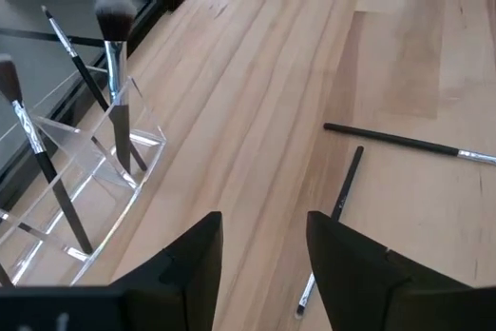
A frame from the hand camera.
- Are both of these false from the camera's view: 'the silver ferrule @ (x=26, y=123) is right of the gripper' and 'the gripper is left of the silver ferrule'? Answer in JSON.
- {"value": "yes"}
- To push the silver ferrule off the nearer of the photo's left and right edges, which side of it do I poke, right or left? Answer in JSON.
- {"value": "right"}
